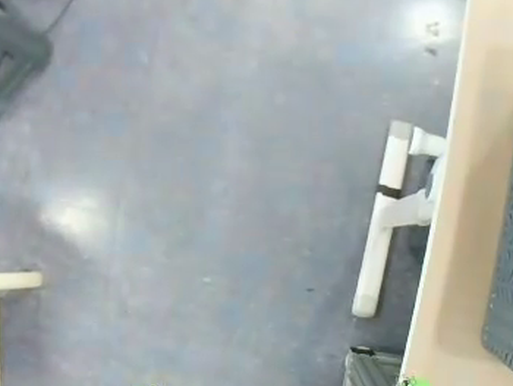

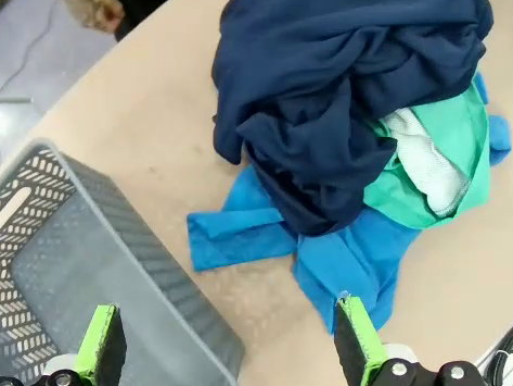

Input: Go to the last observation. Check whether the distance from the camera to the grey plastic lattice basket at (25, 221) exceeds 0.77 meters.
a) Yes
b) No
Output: b)
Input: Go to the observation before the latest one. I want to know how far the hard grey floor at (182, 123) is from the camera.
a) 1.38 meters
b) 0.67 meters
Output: a)
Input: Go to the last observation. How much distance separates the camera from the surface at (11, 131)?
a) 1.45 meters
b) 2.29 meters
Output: a)
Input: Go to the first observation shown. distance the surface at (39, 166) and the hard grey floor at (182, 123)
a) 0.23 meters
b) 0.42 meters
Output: b)
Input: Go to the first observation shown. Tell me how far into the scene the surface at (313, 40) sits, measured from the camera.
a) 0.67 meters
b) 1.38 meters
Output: b)
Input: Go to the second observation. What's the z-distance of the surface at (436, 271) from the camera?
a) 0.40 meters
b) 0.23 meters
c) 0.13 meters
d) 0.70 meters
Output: a)
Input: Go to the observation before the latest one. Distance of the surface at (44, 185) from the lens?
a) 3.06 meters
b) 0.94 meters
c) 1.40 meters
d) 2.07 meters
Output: c)
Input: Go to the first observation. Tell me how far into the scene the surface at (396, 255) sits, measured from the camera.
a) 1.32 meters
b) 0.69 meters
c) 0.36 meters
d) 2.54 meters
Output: a)
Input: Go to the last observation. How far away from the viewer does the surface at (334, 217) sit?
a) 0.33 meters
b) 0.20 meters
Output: a)
